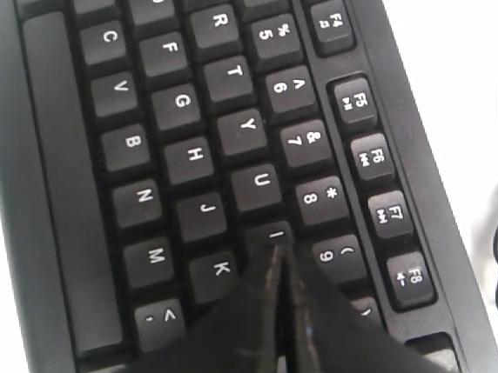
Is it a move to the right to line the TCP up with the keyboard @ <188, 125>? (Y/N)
N.

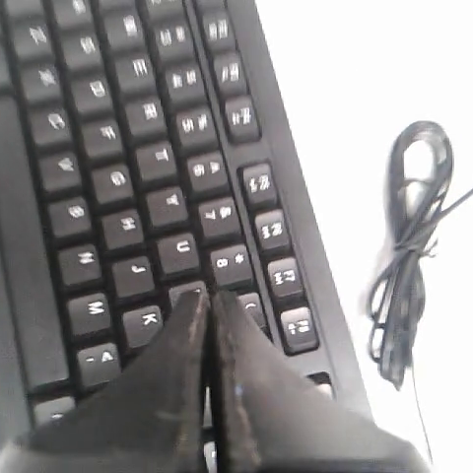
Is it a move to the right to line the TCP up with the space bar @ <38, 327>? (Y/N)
N.

